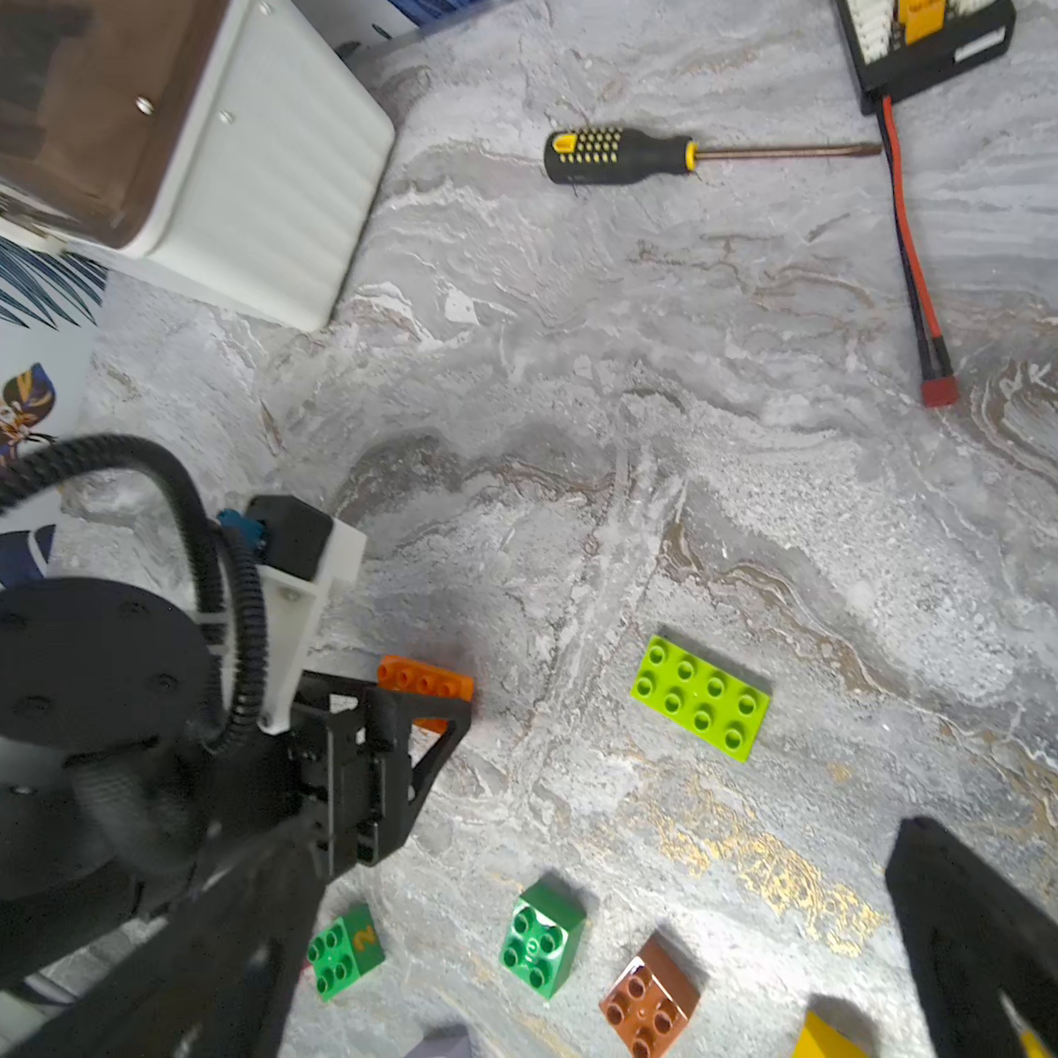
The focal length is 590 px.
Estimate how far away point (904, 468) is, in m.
0.281
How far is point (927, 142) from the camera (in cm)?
30.6
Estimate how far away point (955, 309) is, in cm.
28.5
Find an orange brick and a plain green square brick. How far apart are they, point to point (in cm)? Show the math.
Orange brick: at (648, 1004), depth ~ 26.7 cm
Plain green square brick: at (547, 920), depth ~ 29.1 cm
Offset across the image ~ 5.2 cm
Depth offset = 29.1 - 26.7 = 2.4 cm
Straight-line distance = sqrt(offset across the image**2 + depth offset**2) = sqrt(5.2**2 + 2.4**2) = 5.7 cm
